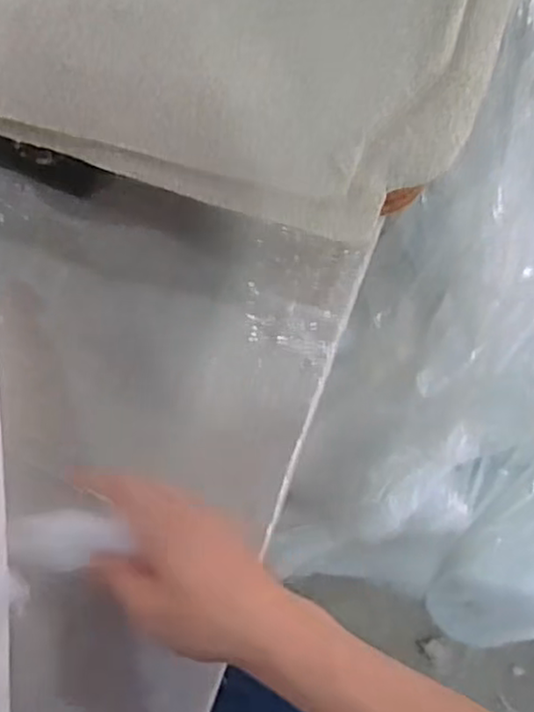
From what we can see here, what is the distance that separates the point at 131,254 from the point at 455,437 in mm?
425

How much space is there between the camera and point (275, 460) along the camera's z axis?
54.9 centimetres

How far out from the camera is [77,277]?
1.791 ft

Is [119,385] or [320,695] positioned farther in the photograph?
[119,385]

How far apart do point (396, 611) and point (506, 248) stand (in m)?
0.779

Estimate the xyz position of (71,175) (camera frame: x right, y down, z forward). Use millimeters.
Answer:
(-162, -150, 556)

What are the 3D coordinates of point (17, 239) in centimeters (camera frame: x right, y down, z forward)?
(-20.6, -9.6, 55.0)

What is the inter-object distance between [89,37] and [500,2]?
0.917 feet

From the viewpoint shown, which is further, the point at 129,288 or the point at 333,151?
the point at 129,288

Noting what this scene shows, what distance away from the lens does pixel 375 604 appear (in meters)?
1.222

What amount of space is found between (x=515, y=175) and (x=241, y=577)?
418 millimetres

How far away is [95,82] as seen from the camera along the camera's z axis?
1.541 ft

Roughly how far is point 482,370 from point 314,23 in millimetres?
383

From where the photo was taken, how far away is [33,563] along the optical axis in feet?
1.583

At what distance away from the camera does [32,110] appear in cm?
47.2

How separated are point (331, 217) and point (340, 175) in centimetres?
3.1

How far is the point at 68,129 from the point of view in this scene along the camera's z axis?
47.5 centimetres

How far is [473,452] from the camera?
809mm

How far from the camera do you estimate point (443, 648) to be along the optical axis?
121.9cm

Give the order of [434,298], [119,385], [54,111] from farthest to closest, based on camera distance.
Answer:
[434,298]
[119,385]
[54,111]

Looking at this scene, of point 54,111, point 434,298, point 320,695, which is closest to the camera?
point 320,695

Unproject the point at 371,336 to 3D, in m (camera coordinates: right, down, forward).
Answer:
(0.109, -0.022, 0.750)
